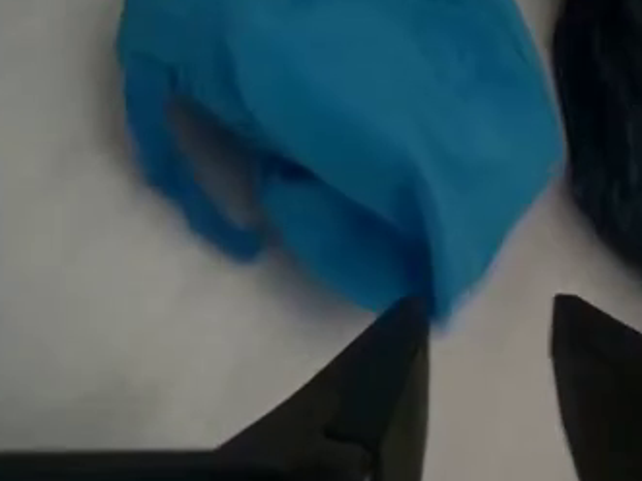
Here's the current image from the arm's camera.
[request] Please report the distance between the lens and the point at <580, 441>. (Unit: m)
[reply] It's roughly 0.085 meters from the lens.
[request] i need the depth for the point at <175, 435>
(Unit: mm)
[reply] It's roughly 208 millimeters from the lens.
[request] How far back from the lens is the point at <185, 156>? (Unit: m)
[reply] It's about 0.229 meters away.
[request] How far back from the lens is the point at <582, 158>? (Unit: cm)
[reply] The camera is 31.7 centimeters from the point at <582, 158>.
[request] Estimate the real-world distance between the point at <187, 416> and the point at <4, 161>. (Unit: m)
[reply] About 0.094 meters.
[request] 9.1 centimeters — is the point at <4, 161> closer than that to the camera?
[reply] no
